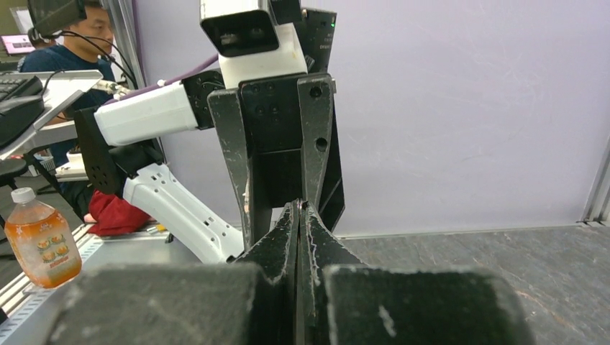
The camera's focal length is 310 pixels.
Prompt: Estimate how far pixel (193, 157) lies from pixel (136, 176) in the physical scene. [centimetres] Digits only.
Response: 28.2

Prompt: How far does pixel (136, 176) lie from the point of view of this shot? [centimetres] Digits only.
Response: 44.2

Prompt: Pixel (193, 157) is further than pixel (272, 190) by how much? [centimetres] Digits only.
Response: 48.0

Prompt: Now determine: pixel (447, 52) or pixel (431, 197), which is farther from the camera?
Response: pixel (431, 197)

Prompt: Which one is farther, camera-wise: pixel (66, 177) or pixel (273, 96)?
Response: pixel (66, 177)

